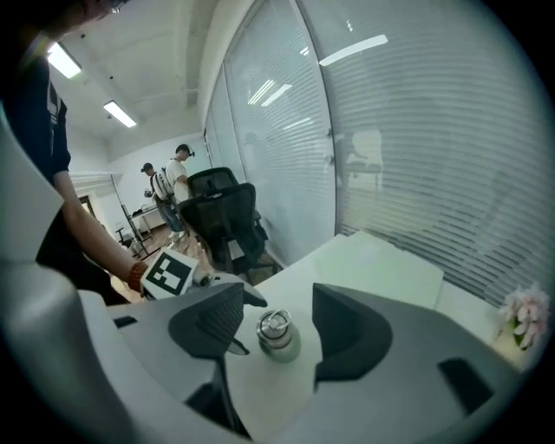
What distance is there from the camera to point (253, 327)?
10.34 inches

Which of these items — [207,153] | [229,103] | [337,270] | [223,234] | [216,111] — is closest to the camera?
[337,270]

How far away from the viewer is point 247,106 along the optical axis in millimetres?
841

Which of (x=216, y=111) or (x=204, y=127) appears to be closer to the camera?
(x=216, y=111)

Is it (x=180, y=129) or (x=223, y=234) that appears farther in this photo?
(x=180, y=129)

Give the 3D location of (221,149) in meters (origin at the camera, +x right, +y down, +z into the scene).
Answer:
(-0.933, -1.178, 1.963)

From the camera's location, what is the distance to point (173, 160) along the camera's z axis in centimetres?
147.3

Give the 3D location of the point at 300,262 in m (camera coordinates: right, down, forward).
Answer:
(0.084, 0.154, 0.448)

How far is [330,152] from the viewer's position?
0.46m

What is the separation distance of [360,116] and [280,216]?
2.781ft

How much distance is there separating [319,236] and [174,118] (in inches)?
192.49

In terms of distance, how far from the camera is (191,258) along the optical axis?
0.19 m

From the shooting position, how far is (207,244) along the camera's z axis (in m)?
0.90

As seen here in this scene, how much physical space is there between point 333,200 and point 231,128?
142.3cm

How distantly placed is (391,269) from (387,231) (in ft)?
0.53

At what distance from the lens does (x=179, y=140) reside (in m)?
2.96

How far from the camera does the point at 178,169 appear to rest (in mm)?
1511

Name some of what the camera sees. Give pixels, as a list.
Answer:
- lid (275, 326)
